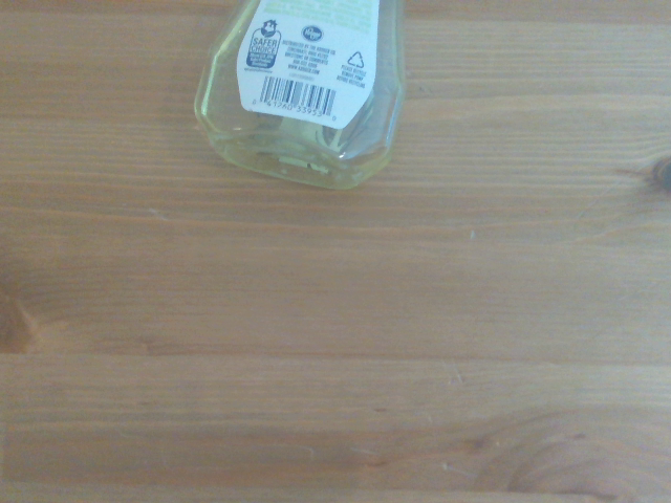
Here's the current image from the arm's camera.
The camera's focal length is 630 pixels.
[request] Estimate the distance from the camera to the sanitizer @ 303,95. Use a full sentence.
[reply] In this image, the depth of the sanitizer @ 303,95 is roughly 23.1 centimeters.
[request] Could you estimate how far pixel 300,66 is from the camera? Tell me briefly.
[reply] Pixel 300,66 has a depth from the camera of 23.2 centimeters.
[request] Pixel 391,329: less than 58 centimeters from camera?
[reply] yes
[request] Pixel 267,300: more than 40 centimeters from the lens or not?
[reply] no
